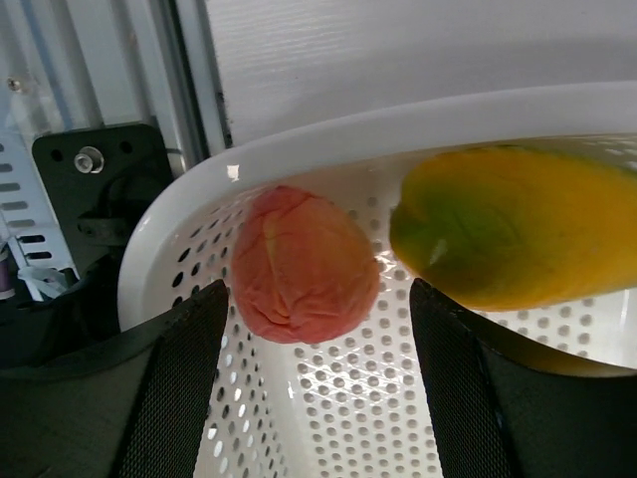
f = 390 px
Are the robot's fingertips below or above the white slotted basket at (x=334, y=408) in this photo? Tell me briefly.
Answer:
The robot's fingertips appear above the white slotted basket at (x=334, y=408) in the photo.
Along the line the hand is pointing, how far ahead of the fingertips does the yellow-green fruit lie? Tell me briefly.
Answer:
0.8 centimetres.
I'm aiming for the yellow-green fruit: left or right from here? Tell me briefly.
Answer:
Right, as far as I can tell.
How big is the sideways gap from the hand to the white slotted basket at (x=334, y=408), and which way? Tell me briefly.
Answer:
Estimate: 1.2 centimetres right.
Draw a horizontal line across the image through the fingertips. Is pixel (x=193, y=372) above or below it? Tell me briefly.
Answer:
In the image, pixel (x=193, y=372) is below the fingertips.
